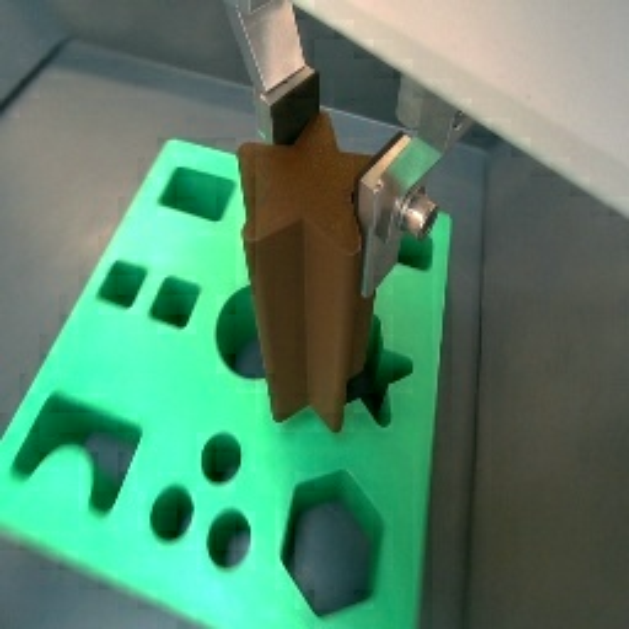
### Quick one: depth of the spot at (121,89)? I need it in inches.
16.8 inches from the camera.

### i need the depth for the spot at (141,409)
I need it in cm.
The camera is 21.8 centimeters from the spot at (141,409).

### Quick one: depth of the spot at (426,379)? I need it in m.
The spot at (426,379) sits about 0.229 meters away.

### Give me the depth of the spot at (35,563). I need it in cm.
Roughly 22.6 centimeters from the viewpoint.

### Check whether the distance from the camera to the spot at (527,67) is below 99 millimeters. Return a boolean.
true

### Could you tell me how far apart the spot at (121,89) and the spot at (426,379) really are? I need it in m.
Around 0.408 meters.

